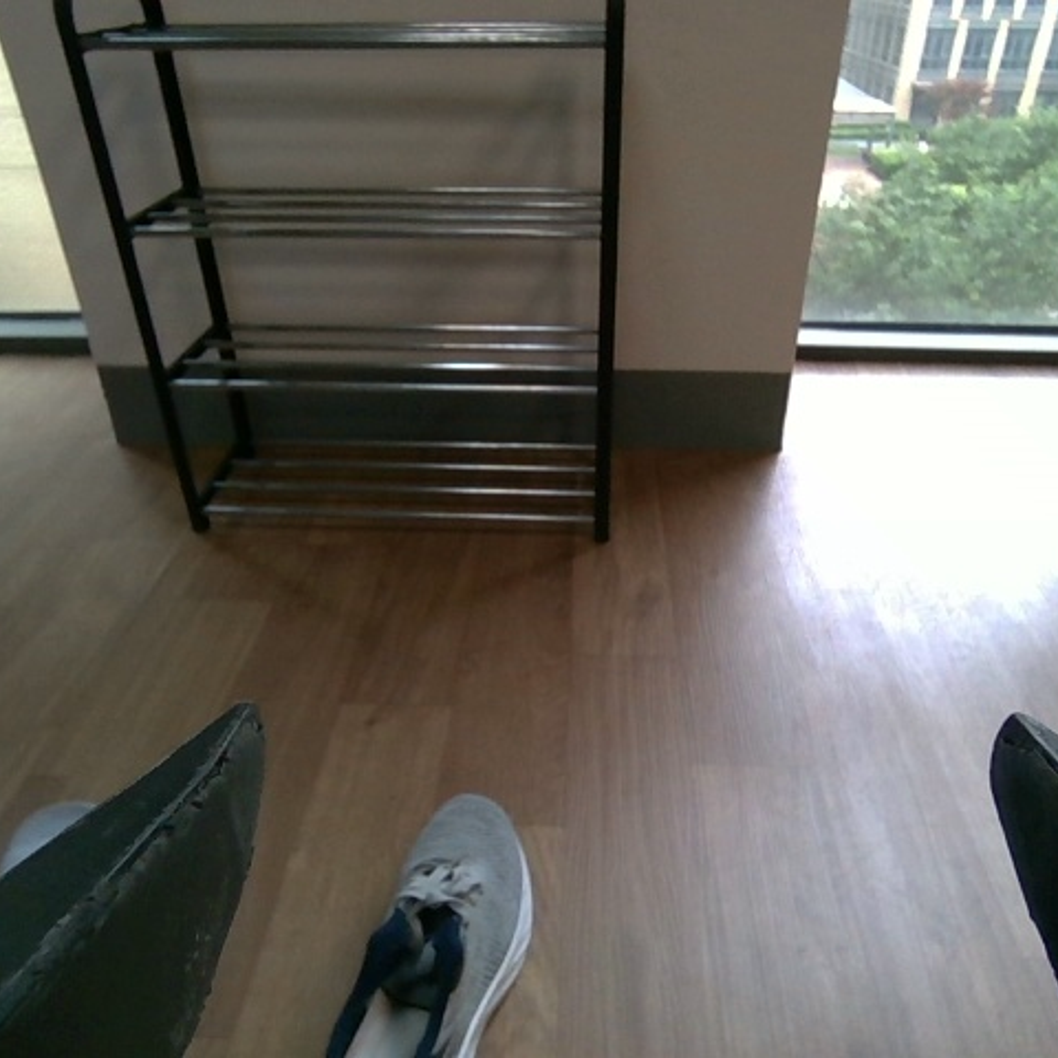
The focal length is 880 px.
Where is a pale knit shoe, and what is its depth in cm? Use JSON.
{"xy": [448, 948], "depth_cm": 55.4}
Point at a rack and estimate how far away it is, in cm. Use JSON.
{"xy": [349, 494], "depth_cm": 112.1}
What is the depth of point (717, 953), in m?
0.609
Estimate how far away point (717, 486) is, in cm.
113.9
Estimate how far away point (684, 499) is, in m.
1.111
